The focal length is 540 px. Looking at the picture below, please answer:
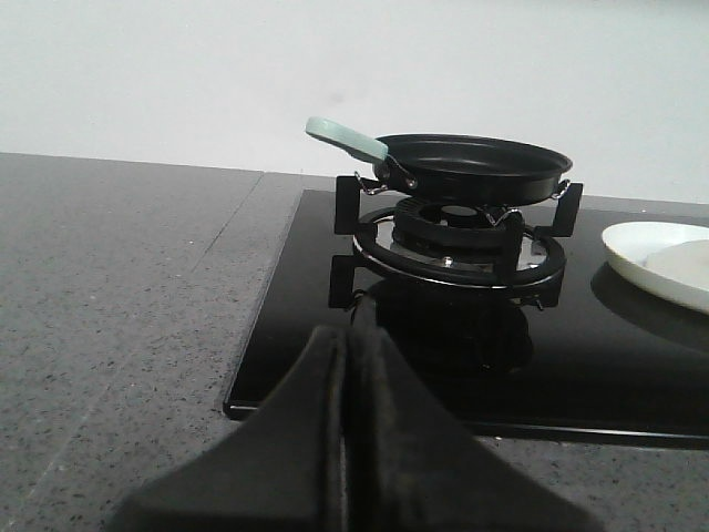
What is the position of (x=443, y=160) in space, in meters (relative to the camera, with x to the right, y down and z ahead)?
(0.083, -0.076, 0.511)

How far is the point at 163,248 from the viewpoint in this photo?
1.461 feet

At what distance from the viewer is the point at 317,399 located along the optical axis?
88 millimetres

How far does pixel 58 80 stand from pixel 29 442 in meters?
0.595

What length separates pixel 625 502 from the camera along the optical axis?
0.218m

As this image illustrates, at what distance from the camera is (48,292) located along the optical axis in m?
0.357

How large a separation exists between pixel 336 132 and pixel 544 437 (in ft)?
0.667

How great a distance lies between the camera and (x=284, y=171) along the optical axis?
0.739 m

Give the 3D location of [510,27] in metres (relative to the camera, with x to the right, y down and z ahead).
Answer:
(0.191, -0.265, 0.678)

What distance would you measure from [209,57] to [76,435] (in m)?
0.551

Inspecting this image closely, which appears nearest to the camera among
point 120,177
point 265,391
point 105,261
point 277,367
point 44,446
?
point 44,446

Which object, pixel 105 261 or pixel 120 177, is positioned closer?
pixel 105 261

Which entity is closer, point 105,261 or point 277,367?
point 277,367

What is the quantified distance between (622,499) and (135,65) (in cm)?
68.3

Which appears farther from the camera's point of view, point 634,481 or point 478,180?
point 478,180

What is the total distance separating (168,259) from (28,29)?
445mm

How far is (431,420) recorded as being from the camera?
8.2 cm

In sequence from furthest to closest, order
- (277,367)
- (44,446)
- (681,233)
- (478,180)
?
(681,233)
(478,180)
(277,367)
(44,446)

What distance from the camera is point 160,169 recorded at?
70.6cm

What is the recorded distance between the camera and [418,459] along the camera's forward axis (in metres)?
0.070

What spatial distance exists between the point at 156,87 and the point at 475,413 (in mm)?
603

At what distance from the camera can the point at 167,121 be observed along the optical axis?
0.712 metres

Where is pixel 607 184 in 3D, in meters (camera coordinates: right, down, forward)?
(0.347, -0.078, 0.753)
